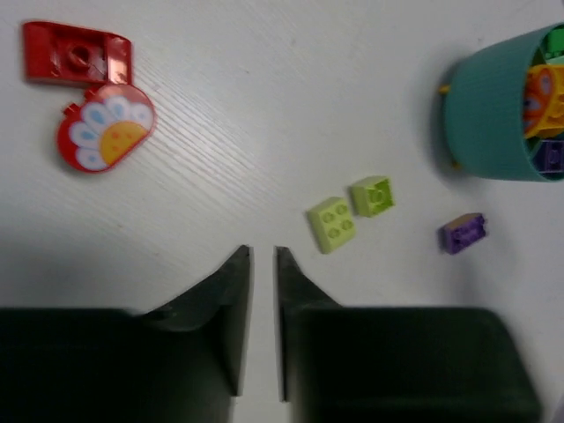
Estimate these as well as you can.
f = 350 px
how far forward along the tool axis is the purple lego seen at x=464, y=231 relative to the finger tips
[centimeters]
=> 16.0 centimeters
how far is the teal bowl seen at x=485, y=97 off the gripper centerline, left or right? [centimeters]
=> 20.2 centimeters to the right
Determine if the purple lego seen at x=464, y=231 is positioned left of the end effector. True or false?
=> False
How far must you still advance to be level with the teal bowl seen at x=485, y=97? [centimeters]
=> 21.1 centimeters
